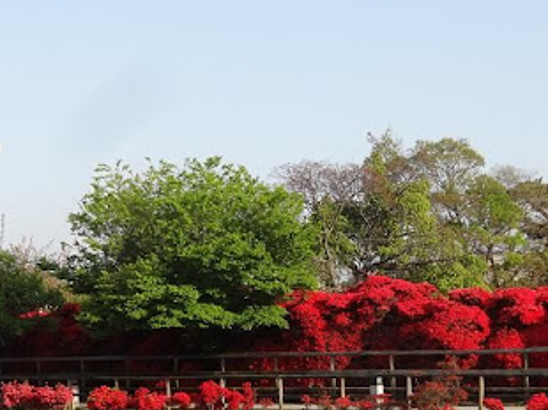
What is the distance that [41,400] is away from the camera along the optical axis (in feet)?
106

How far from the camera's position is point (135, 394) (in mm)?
31983

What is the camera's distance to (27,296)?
3668 centimetres

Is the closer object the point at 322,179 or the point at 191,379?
the point at 191,379

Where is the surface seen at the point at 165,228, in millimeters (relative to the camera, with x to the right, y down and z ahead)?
(-2800, 616, 32621)

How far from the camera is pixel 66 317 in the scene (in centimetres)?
3725

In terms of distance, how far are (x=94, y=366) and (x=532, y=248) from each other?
1024 inches

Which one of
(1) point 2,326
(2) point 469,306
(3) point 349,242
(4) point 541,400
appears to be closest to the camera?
(4) point 541,400

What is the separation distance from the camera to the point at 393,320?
30.6 m

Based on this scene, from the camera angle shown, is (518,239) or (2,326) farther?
(518,239)

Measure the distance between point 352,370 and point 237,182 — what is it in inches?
246

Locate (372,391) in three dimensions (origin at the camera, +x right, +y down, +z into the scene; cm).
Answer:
(230, 437, 2951)

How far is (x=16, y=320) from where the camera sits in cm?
3595

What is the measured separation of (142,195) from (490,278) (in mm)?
21405

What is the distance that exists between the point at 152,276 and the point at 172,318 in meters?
1.27

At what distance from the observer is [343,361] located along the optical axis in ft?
101

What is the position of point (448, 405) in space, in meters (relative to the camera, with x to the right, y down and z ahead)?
(3.58, 4.12, 25.87)

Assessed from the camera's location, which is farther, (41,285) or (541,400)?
(41,285)

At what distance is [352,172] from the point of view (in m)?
52.6

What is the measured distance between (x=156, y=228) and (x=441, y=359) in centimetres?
828

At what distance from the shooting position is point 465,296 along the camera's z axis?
2975 cm

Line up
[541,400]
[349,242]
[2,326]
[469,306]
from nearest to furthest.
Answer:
1. [541,400]
2. [469,306]
3. [2,326]
4. [349,242]

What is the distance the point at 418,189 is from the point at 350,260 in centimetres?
373
